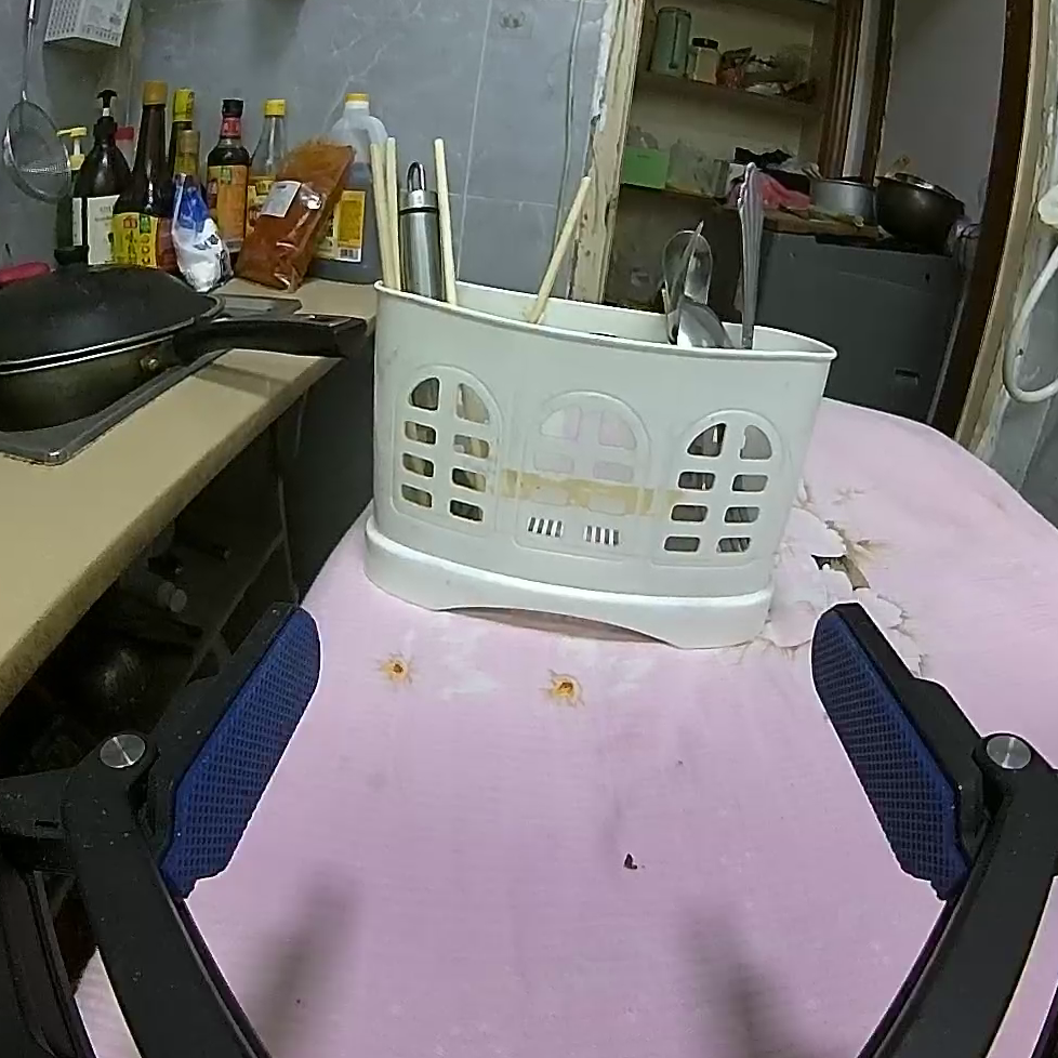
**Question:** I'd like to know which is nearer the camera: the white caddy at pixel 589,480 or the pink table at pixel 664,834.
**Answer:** the pink table

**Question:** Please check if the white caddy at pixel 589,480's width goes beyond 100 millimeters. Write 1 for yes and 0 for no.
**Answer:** 1

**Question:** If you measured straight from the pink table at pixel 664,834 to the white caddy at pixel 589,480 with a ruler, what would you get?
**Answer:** Around 12.9 centimeters, point to point.

